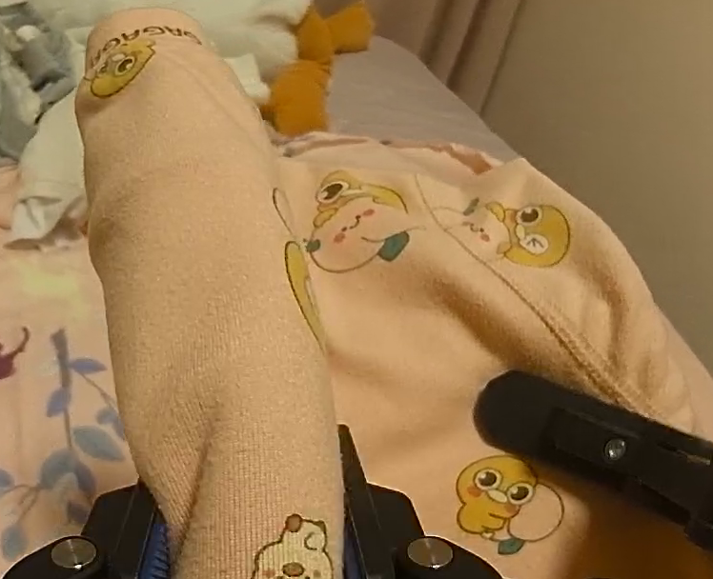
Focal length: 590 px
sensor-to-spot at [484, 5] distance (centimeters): 156.3
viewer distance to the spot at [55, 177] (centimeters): 53.7
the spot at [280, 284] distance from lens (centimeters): 9.9
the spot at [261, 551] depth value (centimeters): 7.2
